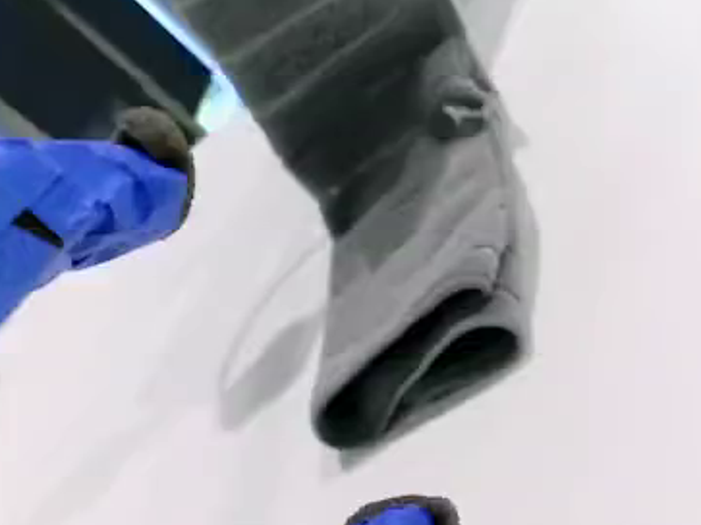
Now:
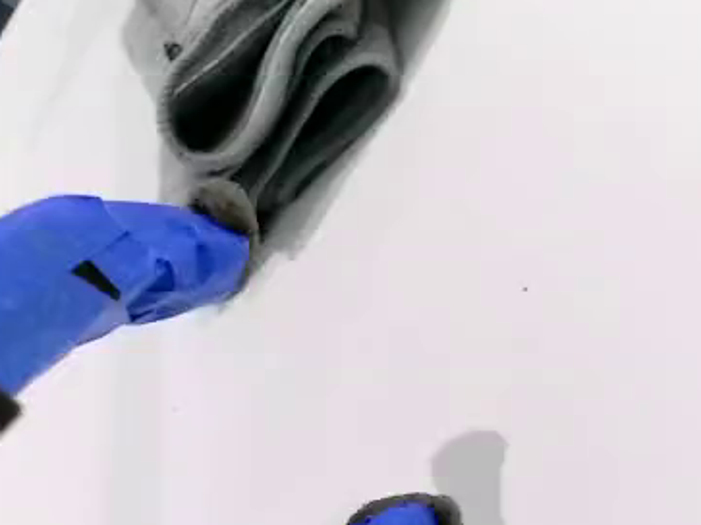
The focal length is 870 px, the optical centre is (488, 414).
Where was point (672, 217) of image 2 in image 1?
out of view
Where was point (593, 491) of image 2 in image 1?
out of view
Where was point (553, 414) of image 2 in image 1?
out of view
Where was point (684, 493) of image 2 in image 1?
out of view
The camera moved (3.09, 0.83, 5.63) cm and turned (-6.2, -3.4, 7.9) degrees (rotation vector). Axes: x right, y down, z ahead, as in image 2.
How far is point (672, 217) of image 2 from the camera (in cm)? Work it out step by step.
Match in image 1: out of view, so can't triangulate
Estimated depth ≈ 14.7 cm
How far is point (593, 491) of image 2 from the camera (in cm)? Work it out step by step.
Match in image 1: out of view, so can't triangulate
Estimated depth ≈ 14.1 cm
